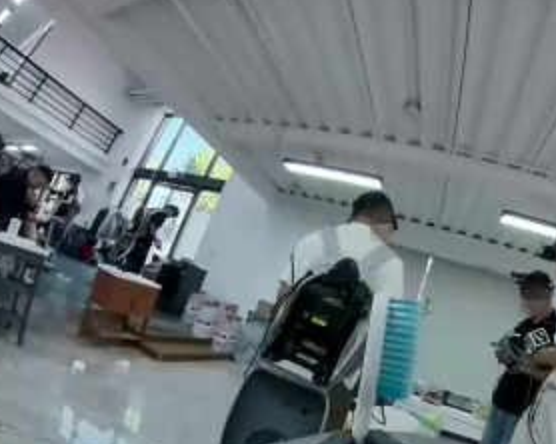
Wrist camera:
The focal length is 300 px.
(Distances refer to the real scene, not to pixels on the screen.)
pixel x=295, y=137 → pixel x=435, y=289 length:
2.83m
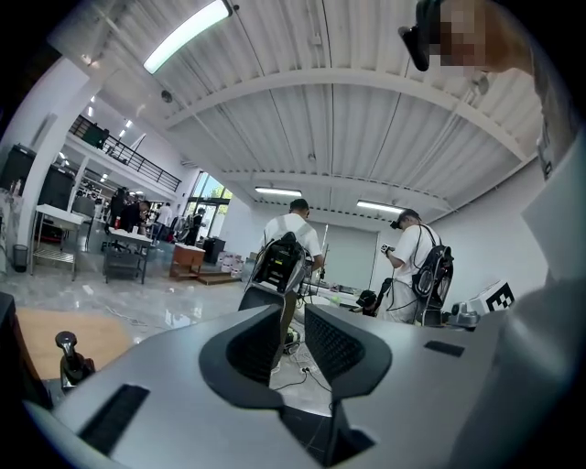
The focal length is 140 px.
pixel x=301, y=181 → pixel x=383, y=208 length:
1.78m
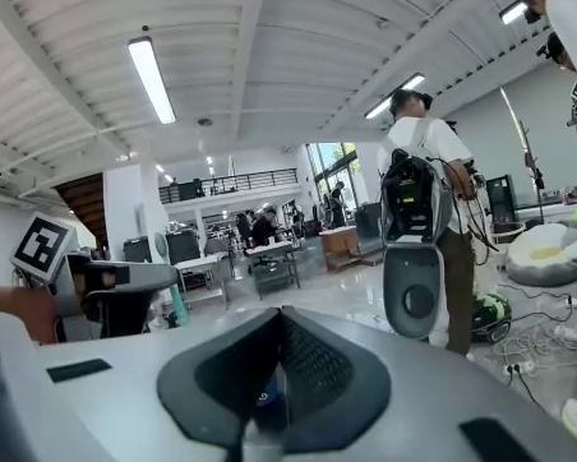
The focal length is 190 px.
pixel x=294, y=175 → pixel x=262, y=100 length:
2.12m
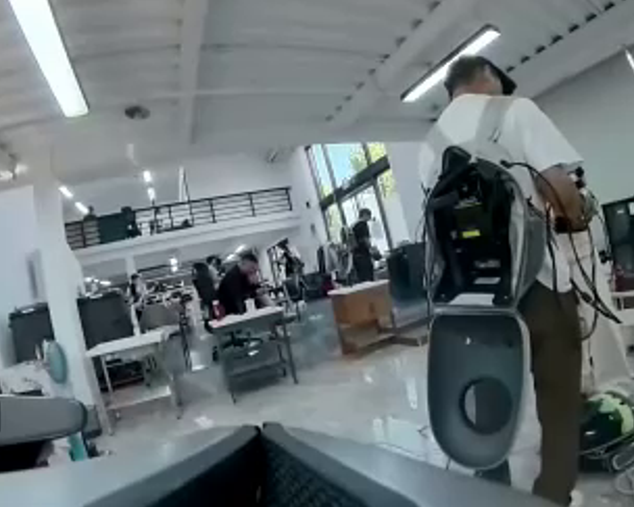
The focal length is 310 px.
pixel x=65, y=305 → pixel x=299, y=119 length:
3.26m
